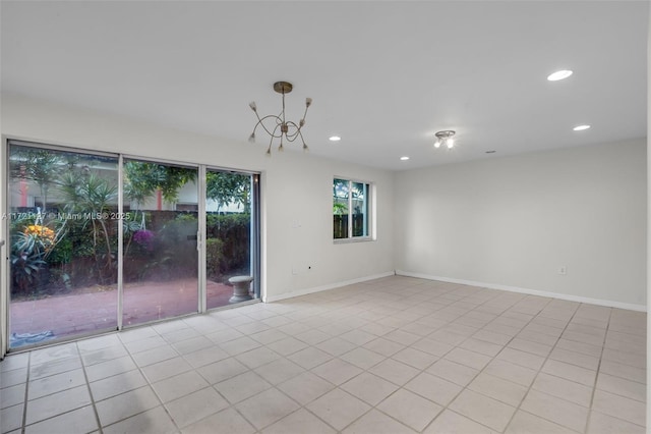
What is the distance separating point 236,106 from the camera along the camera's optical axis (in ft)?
9.87

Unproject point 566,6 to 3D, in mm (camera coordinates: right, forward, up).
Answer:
(1304, 1626, 1139)

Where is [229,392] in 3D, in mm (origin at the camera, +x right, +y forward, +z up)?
(-716, 2234, -1307)

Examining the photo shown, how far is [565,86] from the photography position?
8.44 feet

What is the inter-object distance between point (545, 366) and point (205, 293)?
389 centimetres

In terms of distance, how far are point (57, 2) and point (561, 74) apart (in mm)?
3387

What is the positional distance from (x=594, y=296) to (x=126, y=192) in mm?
6647

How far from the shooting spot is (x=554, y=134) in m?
4.02

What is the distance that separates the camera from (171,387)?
2.30 meters

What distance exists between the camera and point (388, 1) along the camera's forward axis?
158cm

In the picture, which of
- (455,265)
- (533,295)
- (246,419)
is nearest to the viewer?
(246,419)

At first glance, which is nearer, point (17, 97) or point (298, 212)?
point (17, 97)

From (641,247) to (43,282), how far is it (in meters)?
7.33

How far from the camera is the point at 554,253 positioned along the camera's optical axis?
4848 mm

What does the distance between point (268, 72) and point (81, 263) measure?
287 cm

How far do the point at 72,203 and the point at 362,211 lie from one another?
484cm

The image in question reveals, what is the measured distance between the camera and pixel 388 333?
337 cm

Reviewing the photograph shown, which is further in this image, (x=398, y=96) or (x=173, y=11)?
(x=398, y=96)

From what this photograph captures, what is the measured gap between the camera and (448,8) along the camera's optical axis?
1.64 m

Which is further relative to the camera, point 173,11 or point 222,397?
point 222,397

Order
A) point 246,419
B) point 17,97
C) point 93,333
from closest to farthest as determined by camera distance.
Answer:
point 246,419 < point 17,97 < point 93,333

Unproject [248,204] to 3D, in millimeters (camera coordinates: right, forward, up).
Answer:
(-1188, 4641, 197)

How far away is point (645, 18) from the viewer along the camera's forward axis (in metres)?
1.70
